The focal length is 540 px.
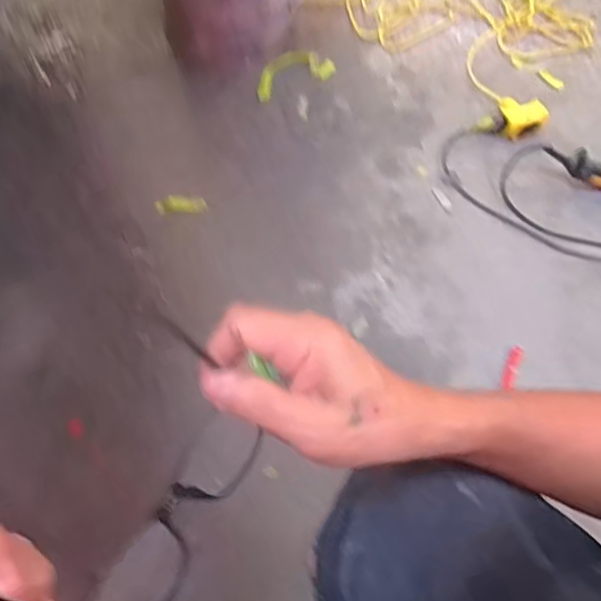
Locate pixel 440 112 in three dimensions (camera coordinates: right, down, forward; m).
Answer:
(0.257, -0.363, 1.089)

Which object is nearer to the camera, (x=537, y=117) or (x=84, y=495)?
(x=84, y=495)

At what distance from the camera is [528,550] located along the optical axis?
36.5cm

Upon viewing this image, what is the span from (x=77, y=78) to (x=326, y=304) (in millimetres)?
627

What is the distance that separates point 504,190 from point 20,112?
872 millimetres

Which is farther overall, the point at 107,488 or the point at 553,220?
the point at 553,220

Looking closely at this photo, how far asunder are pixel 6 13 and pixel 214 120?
1.584 ft

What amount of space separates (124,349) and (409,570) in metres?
0.55

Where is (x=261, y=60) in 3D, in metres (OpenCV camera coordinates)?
(-0.082, -0.470, 1.052)

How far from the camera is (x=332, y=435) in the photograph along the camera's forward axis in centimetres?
28.2

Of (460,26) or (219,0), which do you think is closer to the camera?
(219,0)

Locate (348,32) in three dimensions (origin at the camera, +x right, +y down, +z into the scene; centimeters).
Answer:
(9.1, -56.3, 115.6)

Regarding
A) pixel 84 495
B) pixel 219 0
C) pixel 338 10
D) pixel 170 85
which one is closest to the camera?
pixel 84 495

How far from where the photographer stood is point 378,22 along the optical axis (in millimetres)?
1183

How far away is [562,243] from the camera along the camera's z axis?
1006mm

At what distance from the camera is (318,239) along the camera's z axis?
3.057 ft

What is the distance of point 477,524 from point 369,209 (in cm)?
68.8

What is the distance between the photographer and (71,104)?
92.9 centimetres

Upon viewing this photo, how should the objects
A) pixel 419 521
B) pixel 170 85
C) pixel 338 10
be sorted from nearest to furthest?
pixel 419 521 < pixel 170 85 < pixel 338 10

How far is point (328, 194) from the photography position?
3.201 feet

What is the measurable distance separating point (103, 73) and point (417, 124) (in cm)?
60.5

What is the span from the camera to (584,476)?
0.36m

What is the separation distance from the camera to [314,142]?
3.342 ft
